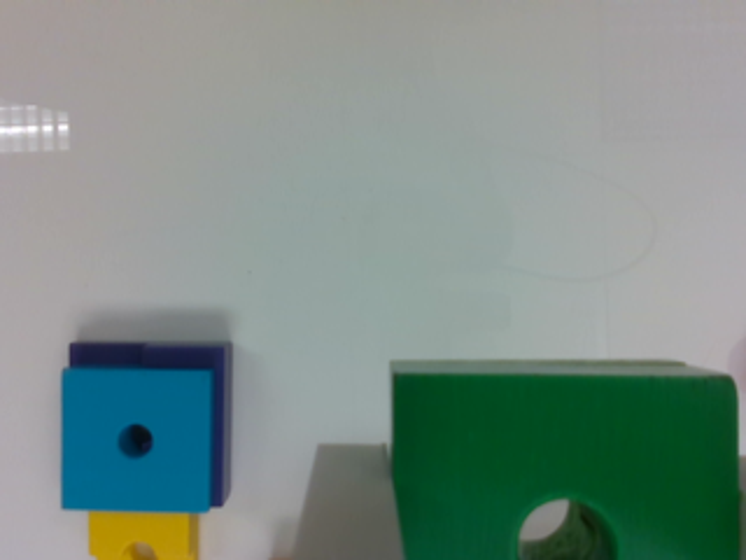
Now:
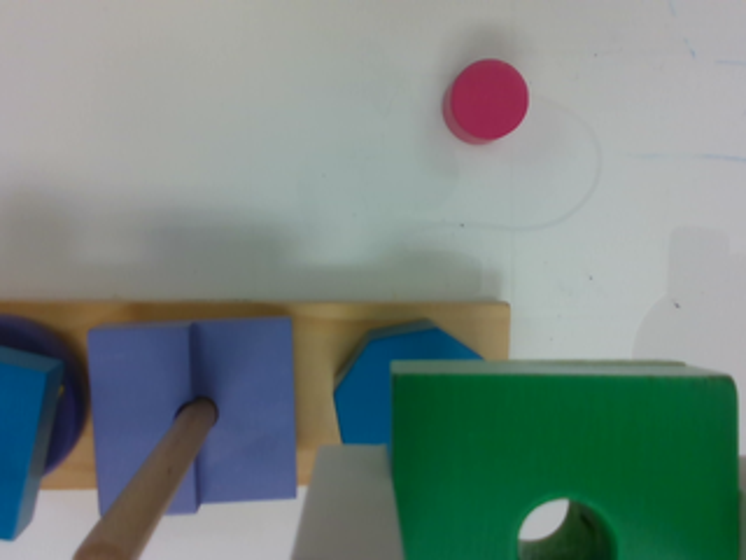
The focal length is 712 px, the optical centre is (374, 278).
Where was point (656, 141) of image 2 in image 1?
out of view
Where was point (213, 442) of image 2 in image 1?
out of view
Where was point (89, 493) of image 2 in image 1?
out of view
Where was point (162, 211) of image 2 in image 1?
hidden
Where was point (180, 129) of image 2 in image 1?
hidden
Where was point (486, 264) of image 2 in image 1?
out of view
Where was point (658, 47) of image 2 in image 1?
out of view
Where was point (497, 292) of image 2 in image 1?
out of view
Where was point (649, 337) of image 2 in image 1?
out of view
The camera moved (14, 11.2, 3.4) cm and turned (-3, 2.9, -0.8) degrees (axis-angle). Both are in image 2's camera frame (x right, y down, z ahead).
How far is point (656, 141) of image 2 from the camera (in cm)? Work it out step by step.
In image 1: out of view, so can't triangulate
Depth by eye ≈ 34.7 cm
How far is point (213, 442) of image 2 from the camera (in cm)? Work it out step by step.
In image 1: out of view, so can't triangulate
Depth by eye ≈ 30.3 cm
